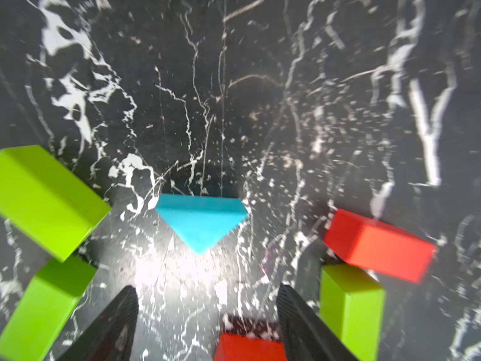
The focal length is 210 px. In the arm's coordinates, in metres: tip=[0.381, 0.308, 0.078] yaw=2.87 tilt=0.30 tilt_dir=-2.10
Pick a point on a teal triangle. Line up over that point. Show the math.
Teal triangle: at (199, 221)
Going straight down, the gripper lands at: (207, 254)
Gap right in the image ≈ -0.005 m
Gap up in the image ≈ 0.021 m
Image right, in the arm's axes = (cos(yaw), sin(yaw)) = (cos(2.87), sin(2.87)) = (-0.963, 0.268)
Image up, in the arm's axes = (-sin(yaw), cos(yaw)) = (-0.268, -0.963)
Move = gap right · image right + gap up · image up = -0.005 · (-0.963, 0.268) + 0.021 · (-0.268, -0.963) = (-0.001, -0.022) m
Goal = tip + move = (0.381, 0.308) + (-0.001, -0.022) = (0.380, 0.286) m
Distance to move = √((-0.001)² + (-0.022)²) = 0.022 m
Lined up to begin with (within 0.02 m)? 0.022 ≥ 0.02, so no
